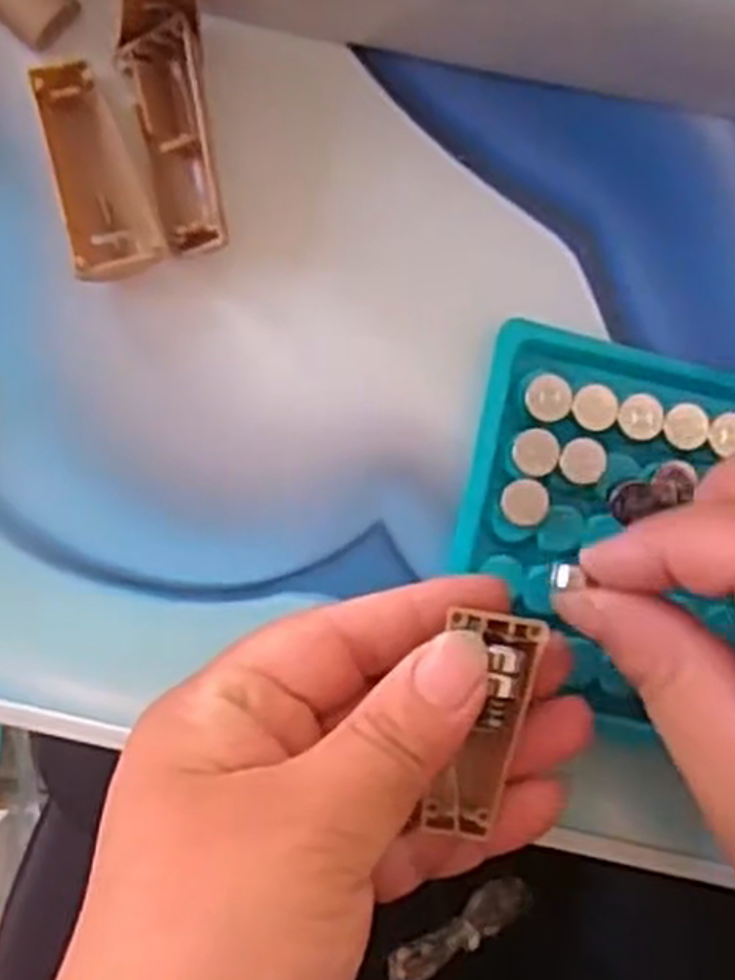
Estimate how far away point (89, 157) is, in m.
0.262
